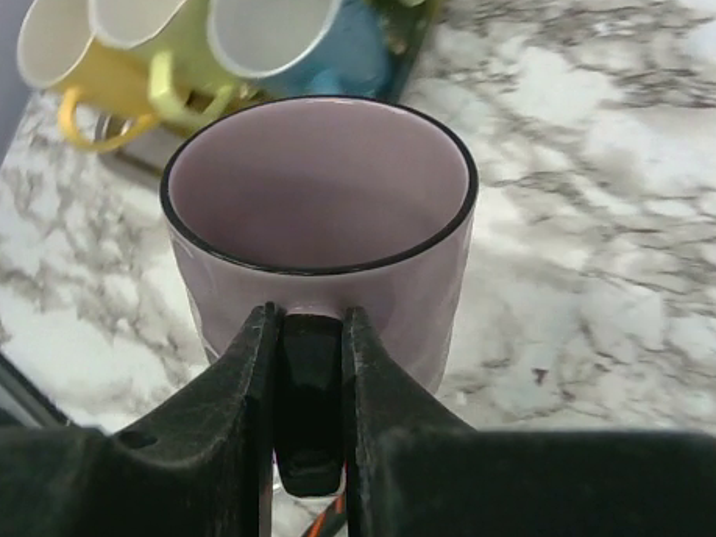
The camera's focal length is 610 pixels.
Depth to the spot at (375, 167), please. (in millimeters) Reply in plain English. From the lens, the spot at (375, 167) is about 206 mm away.
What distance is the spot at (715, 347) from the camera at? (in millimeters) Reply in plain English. The spot at (715, 347) lies at roughly 298 mm from the camera.
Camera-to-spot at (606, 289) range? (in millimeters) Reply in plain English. The distance from the camera to the spot at (606, 289) is 323 mm.
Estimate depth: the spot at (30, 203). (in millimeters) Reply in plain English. Looking through the camera, the spot at (30, 203) is about 538 mm away.
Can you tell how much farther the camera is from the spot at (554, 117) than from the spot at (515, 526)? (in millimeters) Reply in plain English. With the spot at (515, 526) set to zero depth, the spot at (554, 117) sits at 314 mm.
